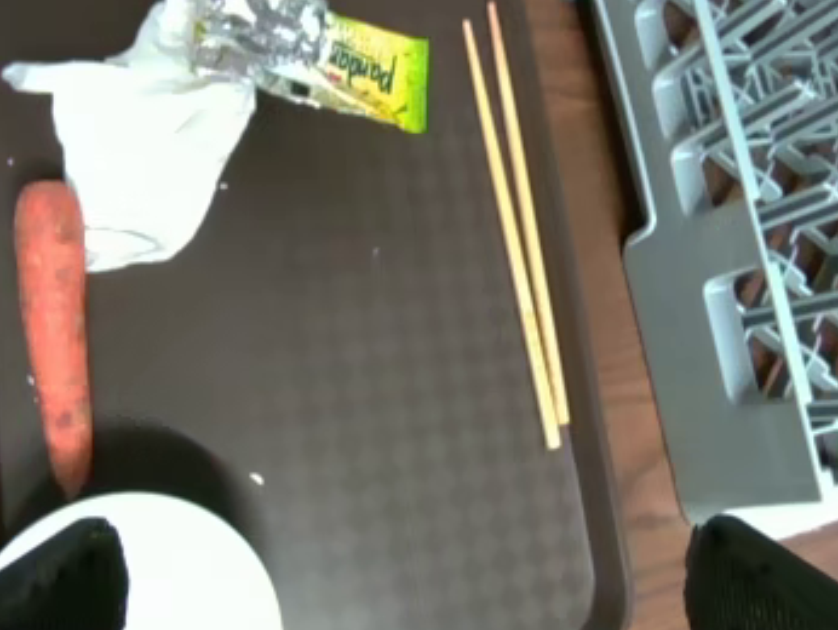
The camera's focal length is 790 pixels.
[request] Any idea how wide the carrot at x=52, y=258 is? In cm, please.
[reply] ~2.3 centimeters
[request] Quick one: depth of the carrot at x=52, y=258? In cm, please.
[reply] ~33.6 centimeters
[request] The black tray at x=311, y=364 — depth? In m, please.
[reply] ~0.384 meters
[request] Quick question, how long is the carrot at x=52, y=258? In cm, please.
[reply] ~13.2 centimeters
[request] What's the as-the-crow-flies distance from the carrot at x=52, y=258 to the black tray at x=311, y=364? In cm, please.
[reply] ~12.6 centimeters
